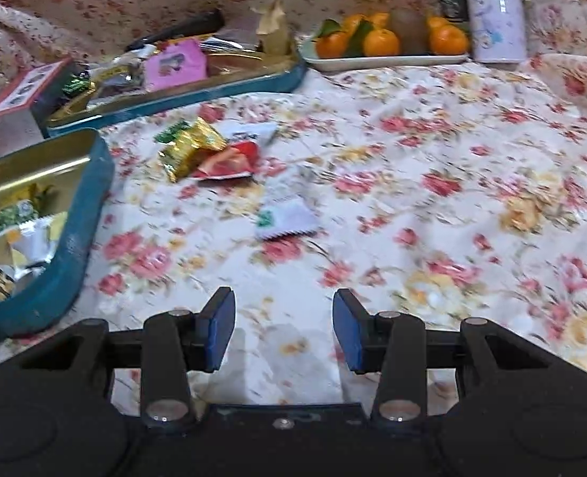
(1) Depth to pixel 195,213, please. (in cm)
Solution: 26.0
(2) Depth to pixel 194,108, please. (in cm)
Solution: 36.1
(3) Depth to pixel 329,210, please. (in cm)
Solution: 24.1
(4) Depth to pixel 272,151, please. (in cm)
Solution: 30.4
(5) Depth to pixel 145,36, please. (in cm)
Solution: 45.9
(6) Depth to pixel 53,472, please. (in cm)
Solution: 4.0
